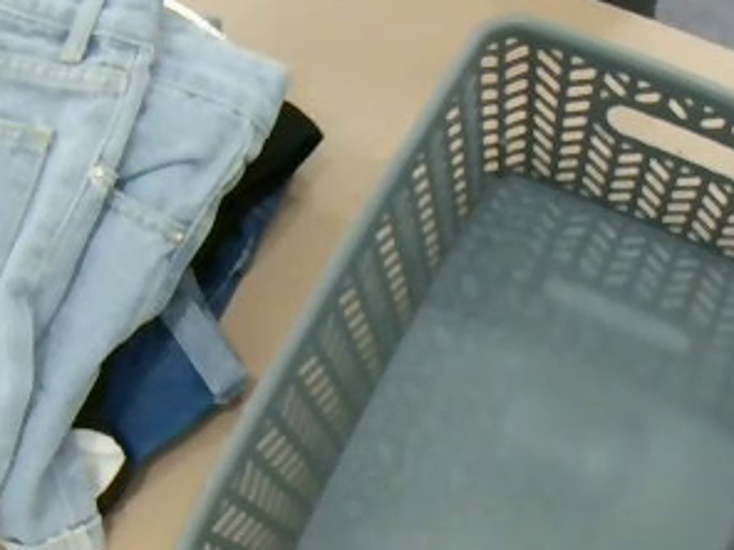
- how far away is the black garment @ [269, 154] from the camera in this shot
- 0.489 metres.
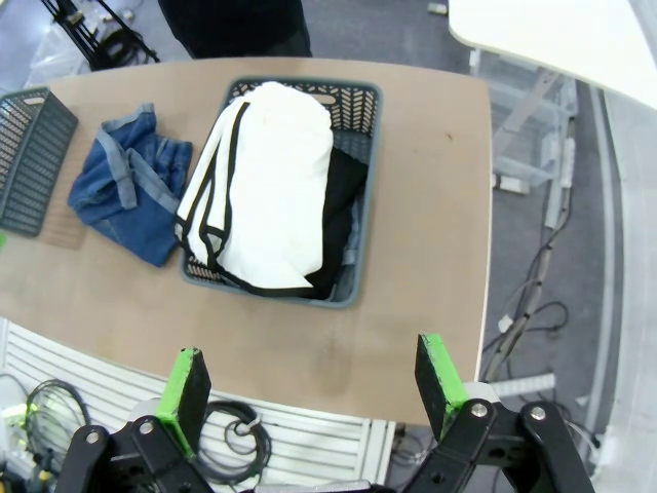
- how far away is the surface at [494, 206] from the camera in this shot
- 1.480 metres.
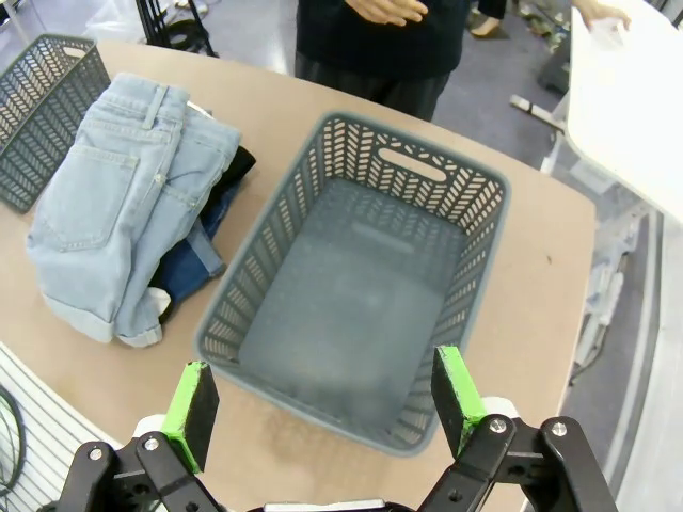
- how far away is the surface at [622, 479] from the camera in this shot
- 1.101 metres.
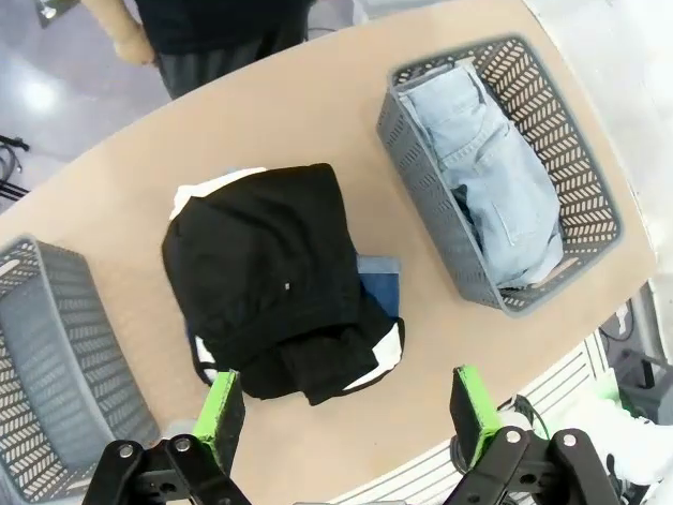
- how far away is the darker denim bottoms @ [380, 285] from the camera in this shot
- 0.461 metres.
